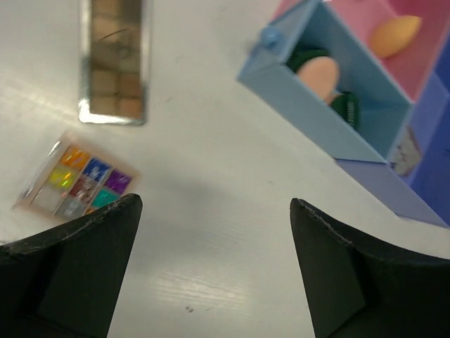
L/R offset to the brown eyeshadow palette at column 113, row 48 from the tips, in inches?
left by 3.4 inches
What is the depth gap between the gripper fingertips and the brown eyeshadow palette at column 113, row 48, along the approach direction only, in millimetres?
~139 millimetres
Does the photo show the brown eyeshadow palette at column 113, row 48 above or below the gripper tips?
above
